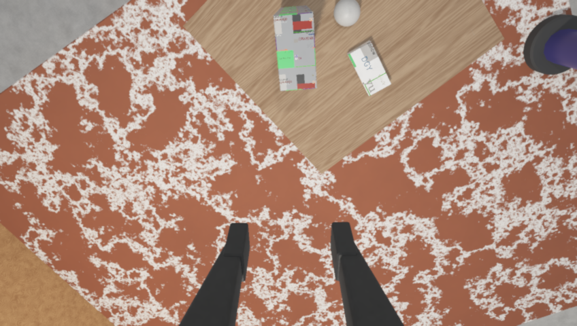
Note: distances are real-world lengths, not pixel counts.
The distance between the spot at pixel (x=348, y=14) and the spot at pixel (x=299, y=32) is 7 in.
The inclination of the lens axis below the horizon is 64 deg.
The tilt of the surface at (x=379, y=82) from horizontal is 0 deg.
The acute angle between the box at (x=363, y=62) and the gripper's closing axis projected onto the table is 60 deg.
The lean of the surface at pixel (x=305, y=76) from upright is 90 deg.
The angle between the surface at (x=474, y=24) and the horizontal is 0 deg.
